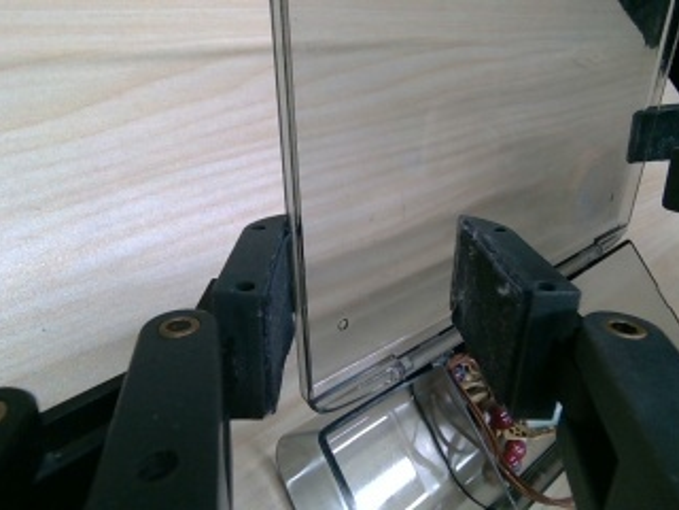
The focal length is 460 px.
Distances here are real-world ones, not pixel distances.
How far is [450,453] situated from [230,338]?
0.136 metres

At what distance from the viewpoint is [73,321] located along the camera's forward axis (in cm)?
13.9

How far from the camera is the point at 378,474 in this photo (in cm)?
16.3

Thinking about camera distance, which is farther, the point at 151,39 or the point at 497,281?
the point at 151,39

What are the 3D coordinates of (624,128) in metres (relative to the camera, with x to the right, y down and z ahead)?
(0.127, -0.056, 0.202)

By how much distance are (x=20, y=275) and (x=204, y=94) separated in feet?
0.323

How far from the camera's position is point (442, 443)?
17.9 cm

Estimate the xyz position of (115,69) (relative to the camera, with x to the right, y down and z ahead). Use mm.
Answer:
(-86, -71, 177)

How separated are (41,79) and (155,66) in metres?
0.041

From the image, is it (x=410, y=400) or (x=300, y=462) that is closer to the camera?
(x=300, y=462)

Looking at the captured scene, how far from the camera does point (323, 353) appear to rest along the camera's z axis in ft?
0.384

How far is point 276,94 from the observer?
209mm

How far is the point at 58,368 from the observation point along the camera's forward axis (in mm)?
133

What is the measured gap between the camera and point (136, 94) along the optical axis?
0.177m

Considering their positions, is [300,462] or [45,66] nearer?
[300,462]

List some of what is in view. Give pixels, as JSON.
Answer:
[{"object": "lid", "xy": [446, 160]}]

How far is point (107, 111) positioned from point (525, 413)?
16.8cm

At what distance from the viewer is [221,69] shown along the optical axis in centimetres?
20.0
